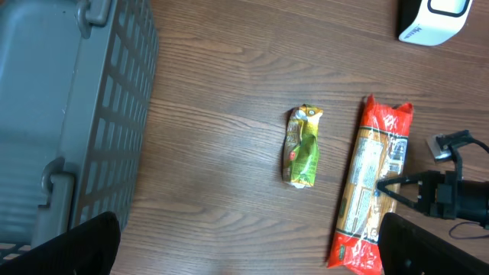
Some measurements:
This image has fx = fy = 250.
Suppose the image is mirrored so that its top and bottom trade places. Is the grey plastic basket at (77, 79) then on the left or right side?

left

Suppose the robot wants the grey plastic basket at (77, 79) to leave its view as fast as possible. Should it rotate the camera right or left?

right

